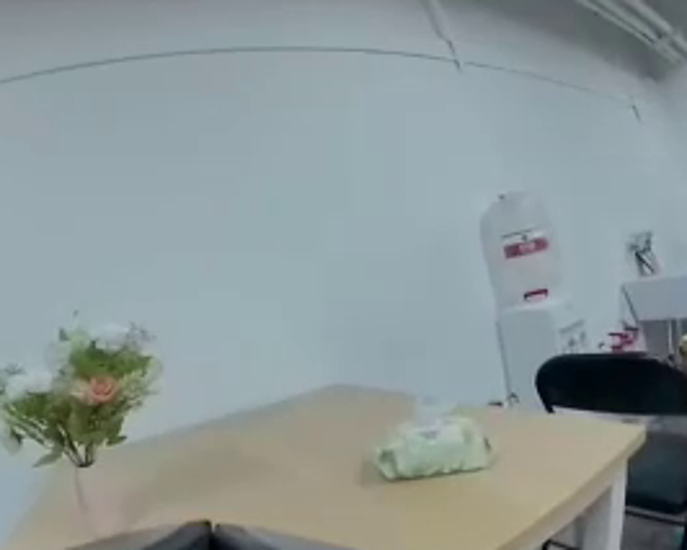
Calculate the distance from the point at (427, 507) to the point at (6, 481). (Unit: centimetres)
122.2
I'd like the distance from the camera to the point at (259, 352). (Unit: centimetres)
126.7
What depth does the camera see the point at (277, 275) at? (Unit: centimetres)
135.2
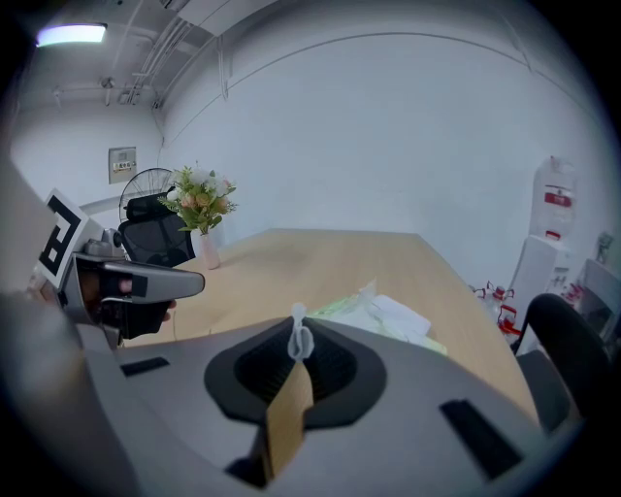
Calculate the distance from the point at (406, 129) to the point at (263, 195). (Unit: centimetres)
101.9
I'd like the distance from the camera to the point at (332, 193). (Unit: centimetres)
85.3
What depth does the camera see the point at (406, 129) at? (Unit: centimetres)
56.2
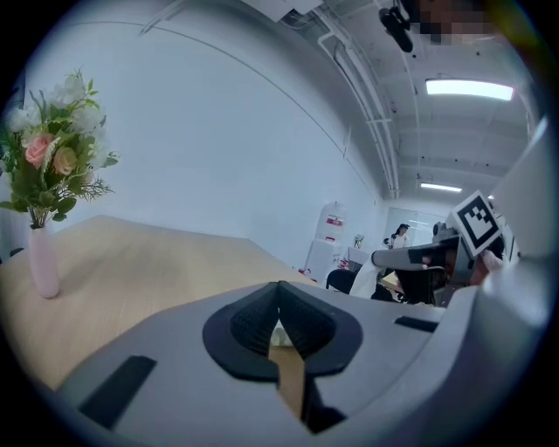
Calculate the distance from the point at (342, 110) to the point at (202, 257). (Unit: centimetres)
250.9
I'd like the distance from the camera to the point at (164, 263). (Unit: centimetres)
32.2
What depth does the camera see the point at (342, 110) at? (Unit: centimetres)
155.5
